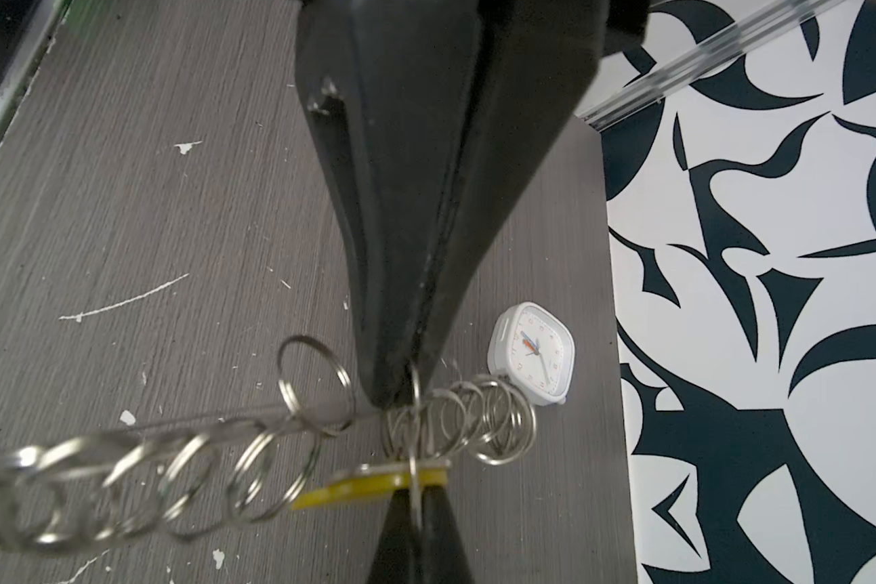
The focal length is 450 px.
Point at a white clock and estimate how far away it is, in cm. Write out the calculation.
Position in the image: (532, 344)
Edges: (496, 324), (570, 379)
Size in pixels = √((570 - 496)² + (379 - 324)²) = 92 px
Physical size ≈ 10.3 cm
Distance from the camera = focal length × physical size / size in pixels = 450 × 10.3 / 92 = 50.4 cm
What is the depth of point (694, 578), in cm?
54.8
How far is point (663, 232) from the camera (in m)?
0.709
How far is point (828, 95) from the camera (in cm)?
58.3
